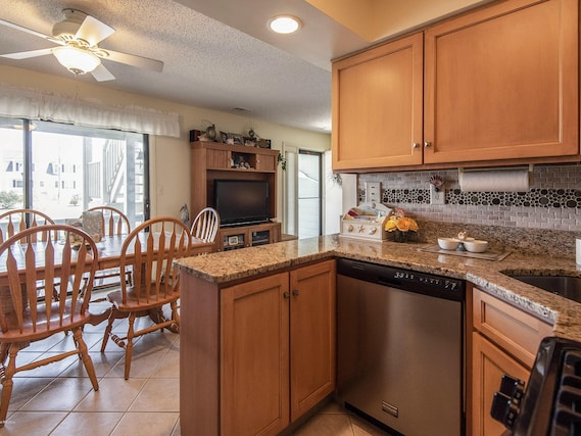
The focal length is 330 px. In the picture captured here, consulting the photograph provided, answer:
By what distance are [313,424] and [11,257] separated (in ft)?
5.66

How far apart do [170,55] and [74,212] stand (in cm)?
207

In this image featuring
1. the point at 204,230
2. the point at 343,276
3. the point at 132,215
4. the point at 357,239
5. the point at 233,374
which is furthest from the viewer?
the point at 132,215

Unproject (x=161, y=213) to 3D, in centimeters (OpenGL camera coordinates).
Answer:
(-167, 5, -416)

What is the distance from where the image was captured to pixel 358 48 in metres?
1.91

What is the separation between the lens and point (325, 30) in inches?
65.5

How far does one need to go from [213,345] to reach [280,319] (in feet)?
1.07

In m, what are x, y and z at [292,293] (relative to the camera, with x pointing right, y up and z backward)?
(0.01, -0.35, -1.50)

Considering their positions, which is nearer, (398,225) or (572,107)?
(572,107)

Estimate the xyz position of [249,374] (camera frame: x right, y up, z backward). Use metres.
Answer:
(-0.17, -0.64, -1.34)

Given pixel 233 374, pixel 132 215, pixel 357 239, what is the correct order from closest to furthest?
pixel 233 374 → pixel 357 239 → pixel 132 215

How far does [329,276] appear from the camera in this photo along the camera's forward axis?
1.69 m

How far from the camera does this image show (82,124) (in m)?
3.35

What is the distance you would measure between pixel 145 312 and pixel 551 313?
2581 mm

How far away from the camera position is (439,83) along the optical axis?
1658mm

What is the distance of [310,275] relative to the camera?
1.58 meters

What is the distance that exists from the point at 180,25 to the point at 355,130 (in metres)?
1.45

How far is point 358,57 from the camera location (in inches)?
76.4

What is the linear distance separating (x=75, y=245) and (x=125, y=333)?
838mm

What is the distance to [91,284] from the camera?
1869 millimetres

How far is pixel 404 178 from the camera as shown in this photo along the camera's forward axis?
7.07ft

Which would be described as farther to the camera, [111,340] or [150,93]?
[150,93]

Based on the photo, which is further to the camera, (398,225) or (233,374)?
(398,225)
